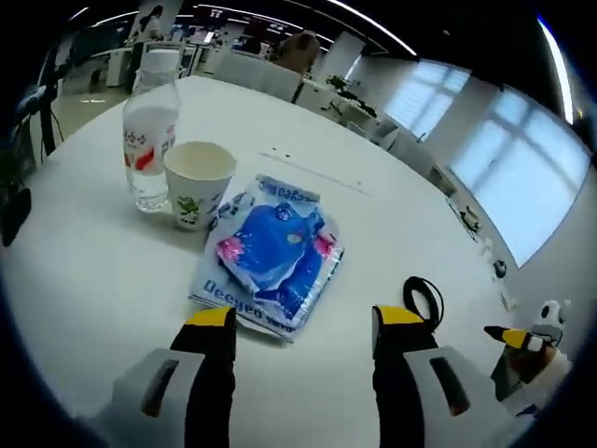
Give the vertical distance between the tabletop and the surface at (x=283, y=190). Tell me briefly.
Its height is 2.1 cm.
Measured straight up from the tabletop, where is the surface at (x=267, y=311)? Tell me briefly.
It's 2.7 cm up.
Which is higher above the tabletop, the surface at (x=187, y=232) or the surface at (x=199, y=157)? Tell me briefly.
It's the surface at (x=199, y=157).
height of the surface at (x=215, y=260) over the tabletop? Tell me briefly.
It's 1.8 cm up.
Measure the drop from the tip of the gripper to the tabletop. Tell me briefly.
The tips are 7.5 cm up.
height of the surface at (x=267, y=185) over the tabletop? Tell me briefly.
Its height is 1.5 cm.
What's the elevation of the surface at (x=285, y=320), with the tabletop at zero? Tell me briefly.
Its height is 2.1 cm.
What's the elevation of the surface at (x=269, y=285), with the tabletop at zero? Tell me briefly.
Its height is 3.6 cm.
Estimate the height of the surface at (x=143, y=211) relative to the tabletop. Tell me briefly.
It's 0.0 cm up.
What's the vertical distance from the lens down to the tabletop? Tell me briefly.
The camera is at 18.8 cm.
